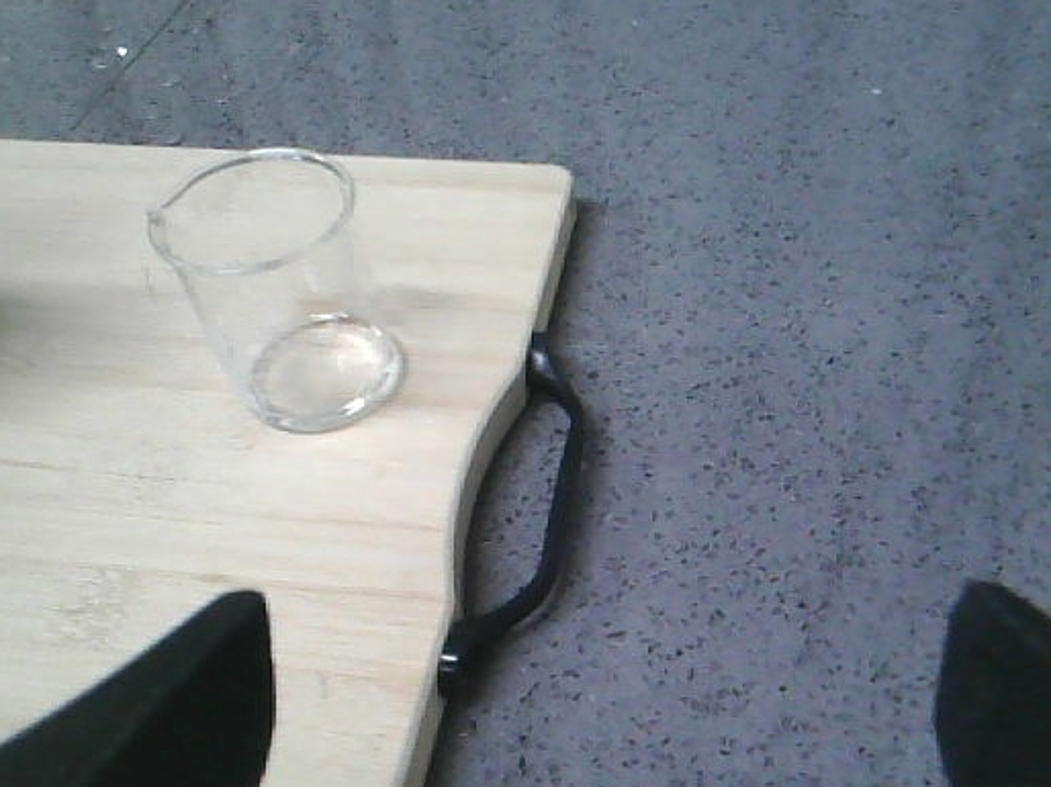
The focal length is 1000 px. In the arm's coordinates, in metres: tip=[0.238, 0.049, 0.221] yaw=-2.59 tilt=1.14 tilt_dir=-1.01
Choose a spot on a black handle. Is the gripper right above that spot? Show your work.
Black handle: at (477, 632)
Where the gripper would land: below the picture
Error right in the picture ≈ -0.036 m
Error up in the picture ≈ 0.062 m
Picture right, in the arm's axes = (cos(yaw), sin(yaw)) = (cos(-2.59), sin(-2.59)) = (-0.852, -0.524)
Picture up, in the arm's axes = (-sin(yaw), cos(yaw)) = (0.524, -0.852)
Move = error right × picture right + error up × picture up = -0.036 × (-0.852, -0.524) + 0.062 × (0.524, -0.852) = (0.063, -0.034) m
New position = tip + move = (0.238, 0.049) + (0.063, -0.034) = (0.301, 0.015) m
Distance to move = √(0.063² + (-0.034)²) = 0.072 m
Lined up (within 0.02 m)? 0.072 ≥ 0.02, so no
